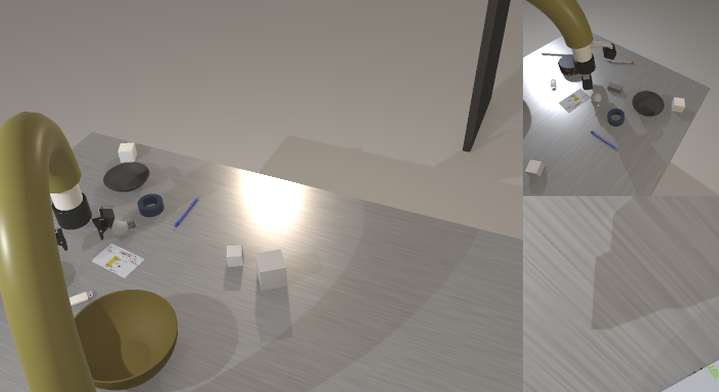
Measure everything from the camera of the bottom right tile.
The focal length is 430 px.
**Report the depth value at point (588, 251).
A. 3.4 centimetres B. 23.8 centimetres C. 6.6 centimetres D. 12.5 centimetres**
D. 12.5 centimetres

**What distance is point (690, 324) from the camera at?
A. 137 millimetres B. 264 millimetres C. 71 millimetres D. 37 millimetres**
A. 137 millimetres

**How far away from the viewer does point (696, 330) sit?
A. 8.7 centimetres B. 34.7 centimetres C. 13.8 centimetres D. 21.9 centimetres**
C. 13.8 centimetres

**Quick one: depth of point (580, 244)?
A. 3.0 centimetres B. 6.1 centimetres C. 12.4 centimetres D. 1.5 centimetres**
C. 12.4 centimetres

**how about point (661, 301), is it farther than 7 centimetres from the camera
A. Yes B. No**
A. Yes

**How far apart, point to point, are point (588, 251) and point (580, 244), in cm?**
0.3 centimetres.

